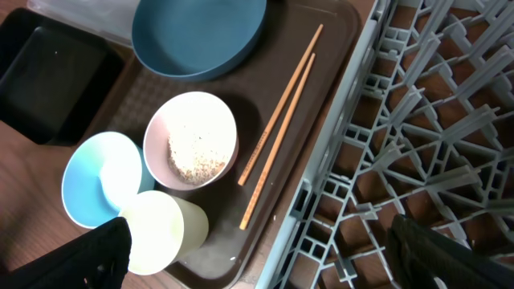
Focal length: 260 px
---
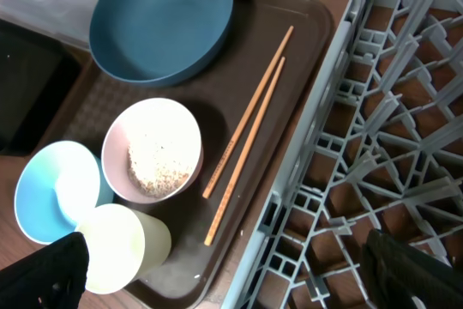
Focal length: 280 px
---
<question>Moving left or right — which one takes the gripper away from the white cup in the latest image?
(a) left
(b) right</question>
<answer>b</answer>
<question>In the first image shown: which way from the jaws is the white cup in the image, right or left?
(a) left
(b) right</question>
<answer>a</answer>
